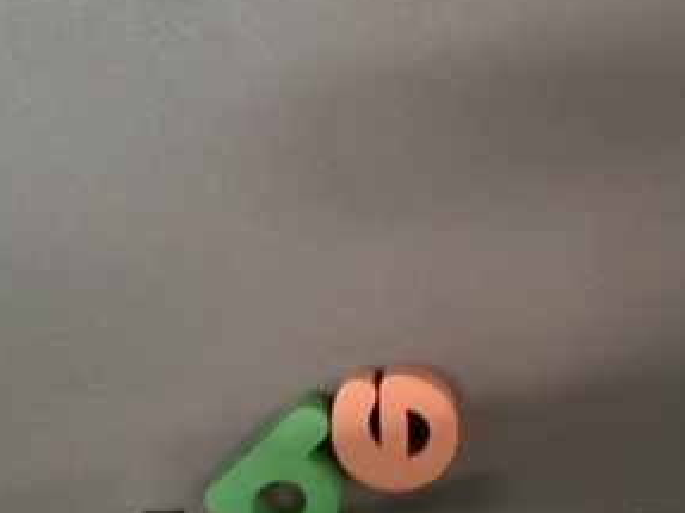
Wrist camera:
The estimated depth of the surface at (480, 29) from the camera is 17.5 centimeters.
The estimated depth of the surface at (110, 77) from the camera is 18.7 centimeters.
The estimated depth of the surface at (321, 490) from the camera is 19.4 centimeters.
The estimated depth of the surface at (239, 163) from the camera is 18.8 centimeters.
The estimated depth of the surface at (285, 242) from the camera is 19.0 centimeters.
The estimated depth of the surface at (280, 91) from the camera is 18.3 centimeters.
